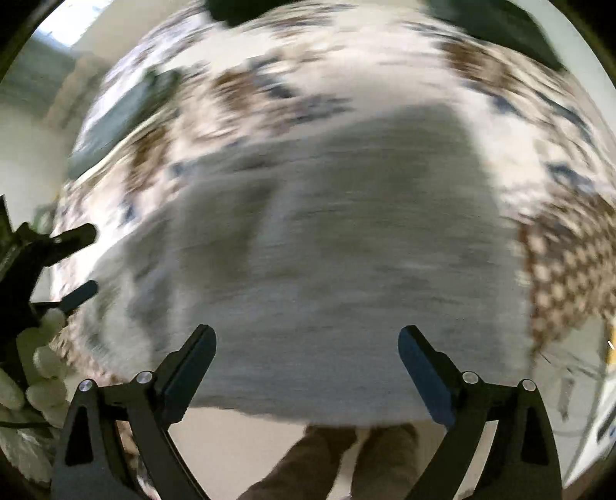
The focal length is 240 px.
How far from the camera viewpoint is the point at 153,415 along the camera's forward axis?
45 millimetres

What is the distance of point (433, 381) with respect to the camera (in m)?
0.069

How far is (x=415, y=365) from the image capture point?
8.6 cm

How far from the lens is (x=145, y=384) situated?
0.058 m

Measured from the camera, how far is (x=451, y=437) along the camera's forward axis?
0.040 m

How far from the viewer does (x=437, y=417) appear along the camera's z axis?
60mm

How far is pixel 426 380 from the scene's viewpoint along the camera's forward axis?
0.245 ft

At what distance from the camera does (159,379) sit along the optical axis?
63 mm
